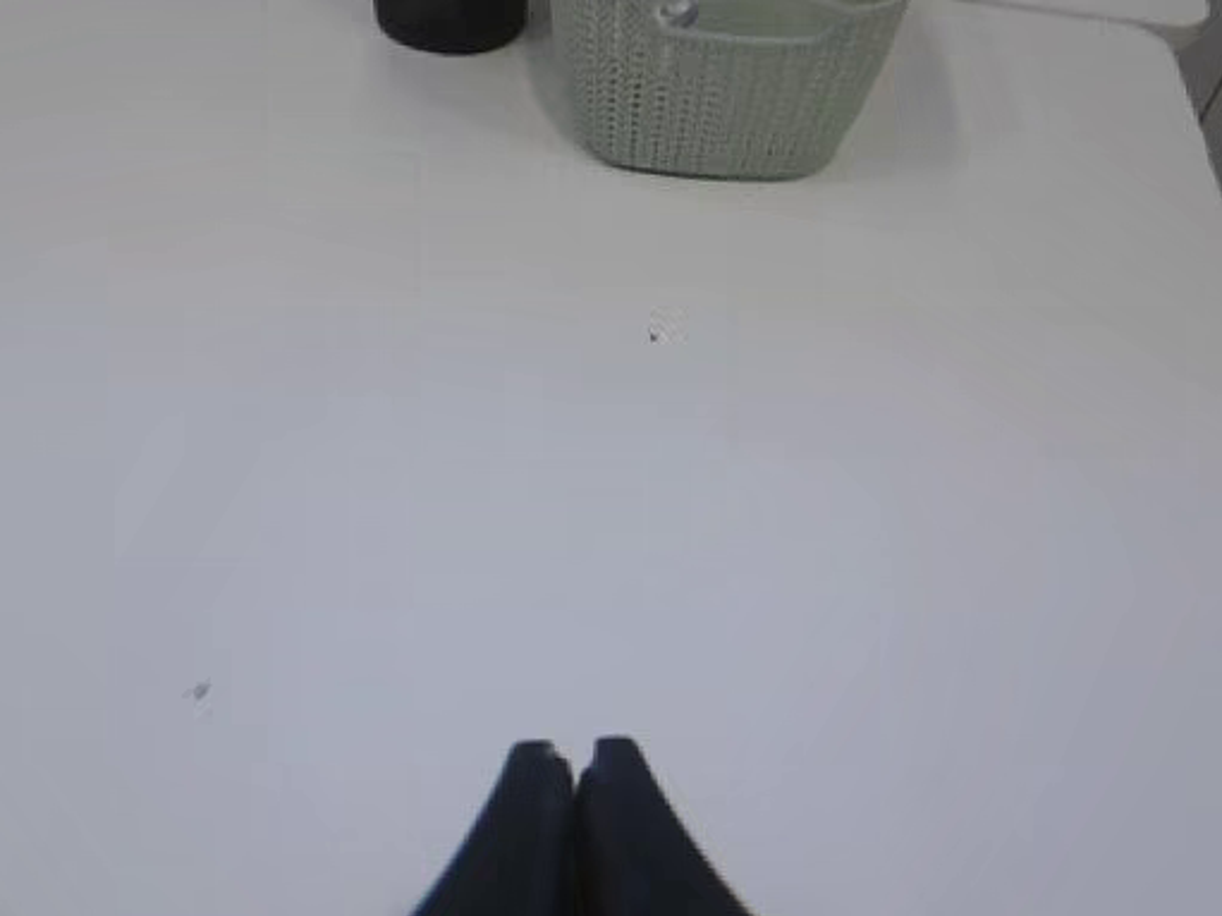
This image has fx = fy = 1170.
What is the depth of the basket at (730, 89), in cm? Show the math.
True span: about 12.7 cm
Edge pixels: (572, 89), (866, 89)
Apparent span = 866 - 572 = 294 px
Distance from the camera = focal length * true span / apparent span = 1170 * 12.7 / 294 = 50.5 cm
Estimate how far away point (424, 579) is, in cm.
39.6
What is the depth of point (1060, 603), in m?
0.406
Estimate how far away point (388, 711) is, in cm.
36.6
